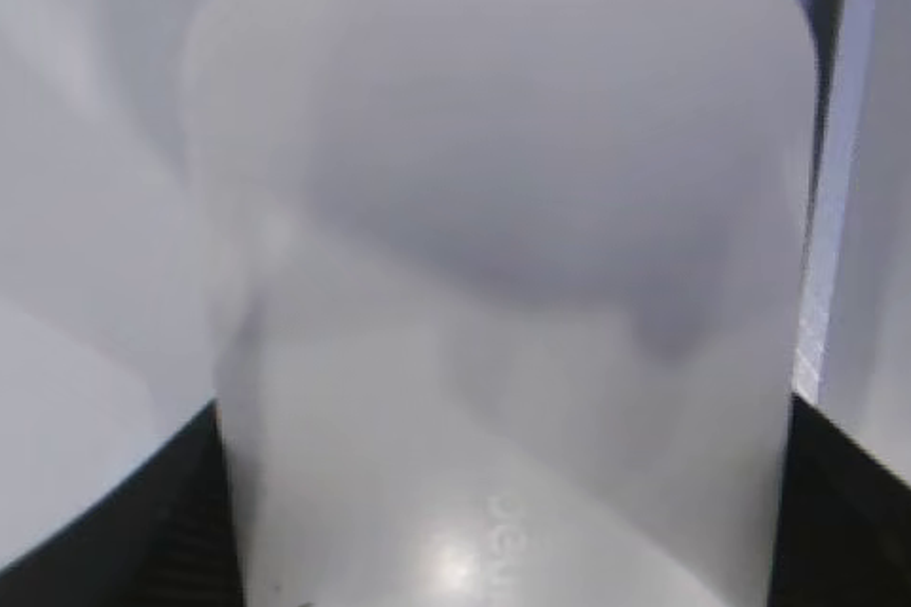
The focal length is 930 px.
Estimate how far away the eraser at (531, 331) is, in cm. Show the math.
Real size: about 5.8 cm
Opposite edges: (217, 331), (796, 331)
Size in pixels = 796 - 217 = 579 px
Depth = focal length * real size / size in pixels = 930 * 5.8 / 579 = 9.3 cm
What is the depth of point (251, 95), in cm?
8.6
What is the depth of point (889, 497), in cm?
8.9
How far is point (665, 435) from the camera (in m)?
0.10
